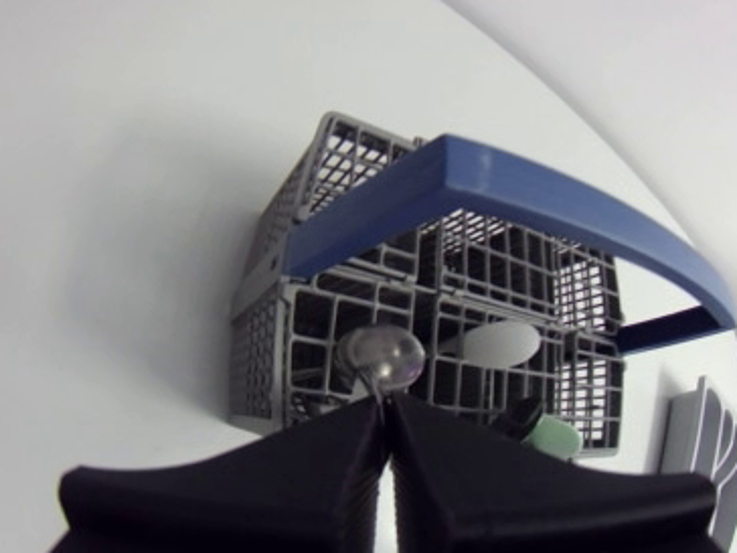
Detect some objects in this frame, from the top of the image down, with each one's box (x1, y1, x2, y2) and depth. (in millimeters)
gray dishwasher cutlery basket: [229, 113, 733, 456]; 216 mm
white plastic spoon: [439, 322, 543, 369]; 186 mm
green utensil: [524, 415, 583, 460]; 195 mm

